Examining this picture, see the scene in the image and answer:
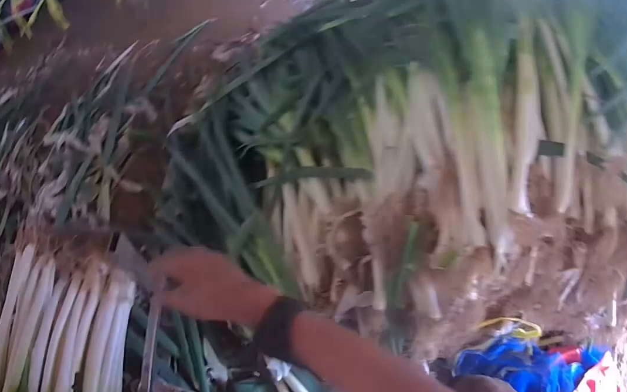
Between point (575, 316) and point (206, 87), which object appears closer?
point (575, 316)

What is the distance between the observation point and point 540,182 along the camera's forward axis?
0.58 metres

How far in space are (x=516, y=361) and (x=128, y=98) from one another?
1.44 meters

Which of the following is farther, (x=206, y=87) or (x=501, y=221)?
(x=206, y=87)

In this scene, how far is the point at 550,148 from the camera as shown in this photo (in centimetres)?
57.4

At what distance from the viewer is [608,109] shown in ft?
1.75

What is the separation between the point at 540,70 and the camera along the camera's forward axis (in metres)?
0.59

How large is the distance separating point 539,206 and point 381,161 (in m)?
0.32

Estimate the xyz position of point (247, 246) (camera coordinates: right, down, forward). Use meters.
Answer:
(-0.148, 0.107, 0.783)

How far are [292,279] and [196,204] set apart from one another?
0.36 meters

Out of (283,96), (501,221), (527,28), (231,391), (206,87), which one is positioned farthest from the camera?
(206,87)

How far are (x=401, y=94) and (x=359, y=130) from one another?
11.7 centimetres

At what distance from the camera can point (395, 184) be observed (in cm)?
64.1

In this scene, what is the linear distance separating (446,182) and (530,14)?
42.7 centimetres

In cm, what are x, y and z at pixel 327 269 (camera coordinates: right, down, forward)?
(2.8, 14.6, 71.1)

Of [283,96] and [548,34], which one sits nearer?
[548,34]

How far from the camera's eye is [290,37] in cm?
99.6

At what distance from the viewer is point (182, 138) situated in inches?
40.74

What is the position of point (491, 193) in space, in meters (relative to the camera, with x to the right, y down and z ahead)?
(0.298, -0.011, 0.559)

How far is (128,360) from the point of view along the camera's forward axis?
0.64m

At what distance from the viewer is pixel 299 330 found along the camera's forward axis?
1.089ft

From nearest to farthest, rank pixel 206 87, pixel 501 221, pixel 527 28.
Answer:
pixel 501 221, pixel 527 28, pixel 206 87

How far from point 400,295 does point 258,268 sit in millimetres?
314
